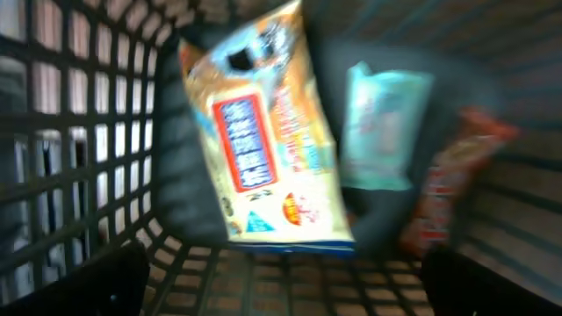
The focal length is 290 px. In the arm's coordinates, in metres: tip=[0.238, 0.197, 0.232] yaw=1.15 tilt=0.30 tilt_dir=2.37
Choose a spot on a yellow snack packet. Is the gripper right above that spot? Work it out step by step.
Yellow snack packet: at (262, 140)
Where the gripper would land: (263, 165)
Offset right in the image ≈ 0.000 m
Offset up in the image ≈ 0.023 m
Image right, in the arm's axes = (cos(yaw), sin(yaw)) = (cos(1.15), sin(1.15)) = (0.408, 0.913)
Image up, in the arm's axes = (-sin(yaw), cos(yaw)) = (-0.913, 0.408)
Move = offset right * image right + offset up * image up = 0.000 * (0.408, 0.913) + 0.023 * (-0.913, 0.408) = (-0.021, 0.009) m
New position = tip + move = (0.238, 0.197) + (-0.021, 0.009) = (0.217, 0.206) m
Length of the move = sqrt((-0.021)^2 + 0.009^2) = 0.023 m
Lined up (within 0.02 m)? 0.023 >= 0.02, so no
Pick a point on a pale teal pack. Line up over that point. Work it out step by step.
Pale teal pack: at (382, 132)
Where the gripper would land: (263, 165)
Offset right in the image ≈ 0.120 m
Offset up in the image ≈ 0.028 m
Image right, in the arm's axes = (cos(yaw), sin(yaw)) = (cos(1.15), sin(1.15)) = (0.408, 0.913)
Image up, in the arm's axes = (-sin(yaw), cos(yaw)) = (-0.913, 0.408)
Move = offset right * image right + offset up * image up = 0.120 * (0.408, 0.913) + 0.028 * (-0.913, 0.408) = (0.023, 0.121) m
New position = tip + move = (0.238, 0.197) + (0.023, 0.121) = (0.261, 0.318) m
Length of the move = sqrt(0.023^2 + 0.121^2) = 0.123 m
Already lined up (within 0.02 m)? 0.123 >= 0.02, so no
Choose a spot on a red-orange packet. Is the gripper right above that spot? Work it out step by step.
Red-orange packet: at (452, 190)
Where the gripper would land: (263, 165)
Offset right in the image ≈ 0.210 m
Offset up in the image ≈ -0.038 m
Image right, in the arm's axes = (cos(yaw), sin(yaw)) = (cos(1.15), sin(1.15)) = (0.408, 0.913)
Image up, in the arm's axes = (-sin(yaw), cos(yaw)) = (-0.913, 0.408)
Move = offset right * image right + offset up * image up = 0.210 * (0.408, 0.913) + (-0.038) * (-0.913, 0.408) = (0.120, 0.176) m
New position = tip + move = (0.238, 0.197) + (0.120, 0.176) = (0.358, 0.373) m
Length of the move = sqrt(0.120^2 + 0.176^2) = 0.213 m
Lined up (within 0.02 m)? 0.213 >= 0.02, so no
